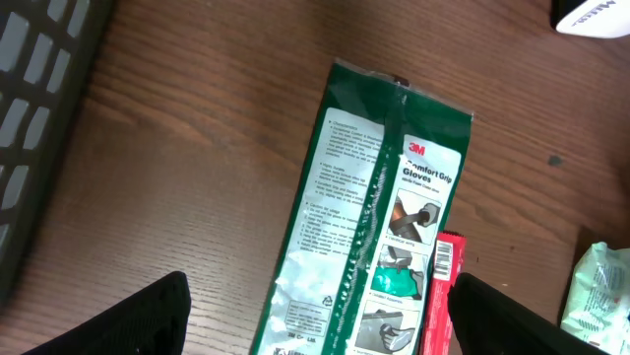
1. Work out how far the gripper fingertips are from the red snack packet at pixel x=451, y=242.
roughly 22.7 cm
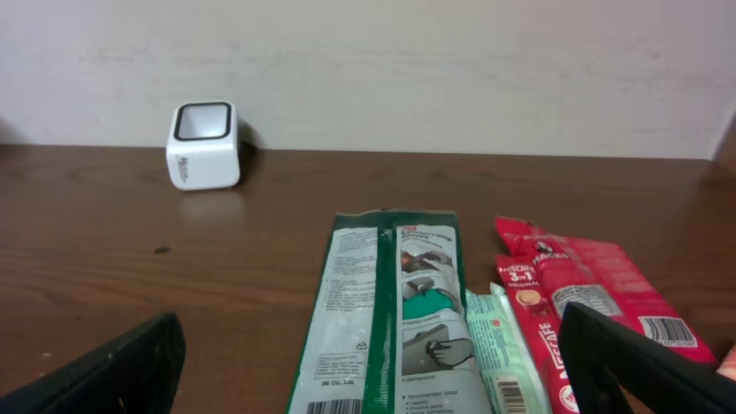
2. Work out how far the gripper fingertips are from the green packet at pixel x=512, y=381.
roughly 19.5 cm
